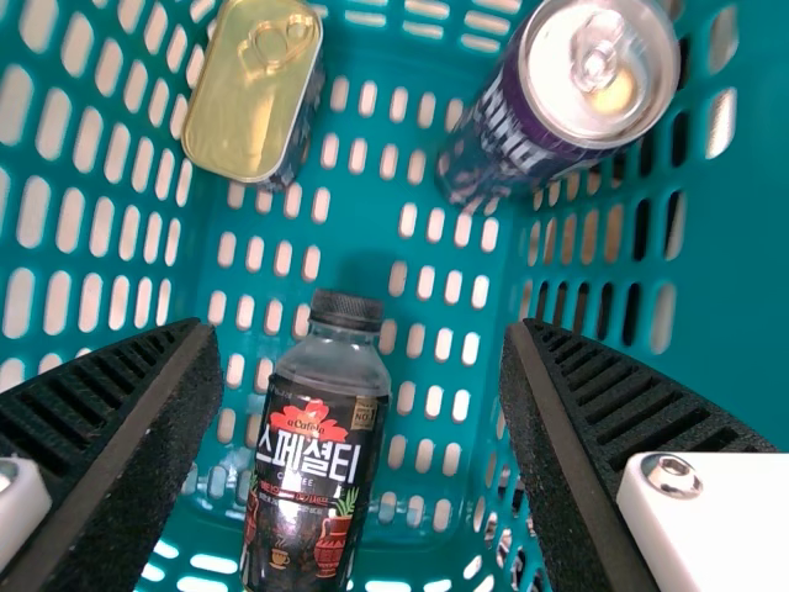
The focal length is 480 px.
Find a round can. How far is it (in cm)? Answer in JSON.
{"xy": [561, 100], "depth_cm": 15.6}
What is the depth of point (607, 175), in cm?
20.7
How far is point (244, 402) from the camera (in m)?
0.302
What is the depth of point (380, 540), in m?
0.305
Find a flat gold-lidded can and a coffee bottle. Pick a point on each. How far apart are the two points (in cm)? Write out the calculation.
Flat gold-lidded can: pixel (253, 93), depth ≈ 25.0 cm
Coffee bottle: pixel (314, 463), depth ≈ 23.5 cm
Offset across the image ≈ 19.1 cm
Depth offset = 25.0 − 23.5 = 1.5 cm
Total distance = √(offset across the image² + depth offset²) = √(19.1² + 1.5²) = 19.2 cm
